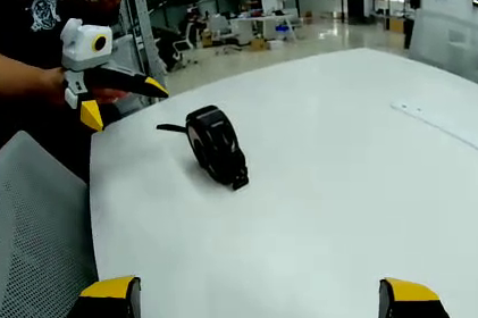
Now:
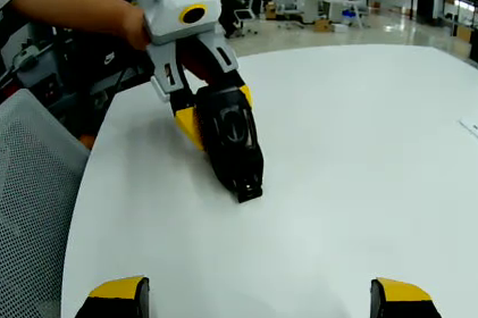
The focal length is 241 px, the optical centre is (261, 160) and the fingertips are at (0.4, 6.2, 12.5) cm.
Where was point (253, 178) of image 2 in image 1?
[240, 171]
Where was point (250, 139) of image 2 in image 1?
[234, 144]
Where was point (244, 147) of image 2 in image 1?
[230, 150]
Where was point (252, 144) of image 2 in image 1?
[235, 148]
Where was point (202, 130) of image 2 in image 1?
[196, 144]
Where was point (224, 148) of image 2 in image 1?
[217, 150]
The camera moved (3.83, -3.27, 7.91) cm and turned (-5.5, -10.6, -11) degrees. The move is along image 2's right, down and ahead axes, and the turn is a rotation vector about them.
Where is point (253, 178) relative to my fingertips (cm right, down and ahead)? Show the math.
Same point in image 1: (240, 171)
Lens distortion: small
Without the rotation = (240, 171) rotated by (5.5, 10.6, 11) degrees = (285, 148)
Shift in x = 285 - 253 = 32 px
Pixels from centre = 285 - 261 = 24 px
Depth = (focal length · move right - pixels from centre · move ahead) / shift = (241 · 3.83 - 24 · 7.91) / 32 = (923.03 - 189.84) / 32 = 733.19 / 32 = 22.9 cm
Right of the camera = (x - centre x) · depth / focal length = (253 - 261) · 22.9 / 241 = -0.8 cm
Down from the camera = (y - centre y) · depth / focal length = (178 - 160) · 22.9 / 241 = 1.7 cm
Offset = (right, down, depth) - fingertips = (-0.8, 1.7, 22.9) - (0.4, 6.2, 12.5) = (-1.2, -4.5, 10.4) cm
If I closed now, would that point be between the fingertips? no
